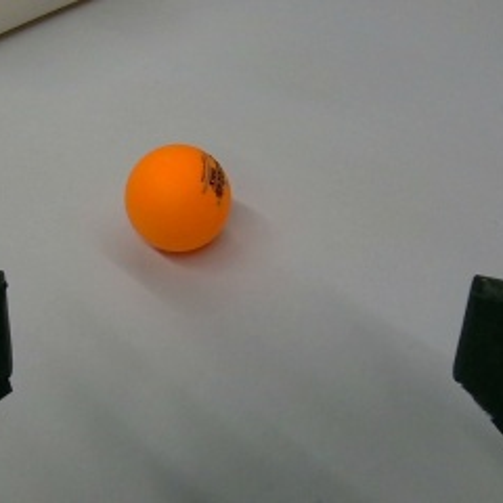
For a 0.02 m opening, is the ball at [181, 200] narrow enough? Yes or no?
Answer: no
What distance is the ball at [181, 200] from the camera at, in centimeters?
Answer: 15.6
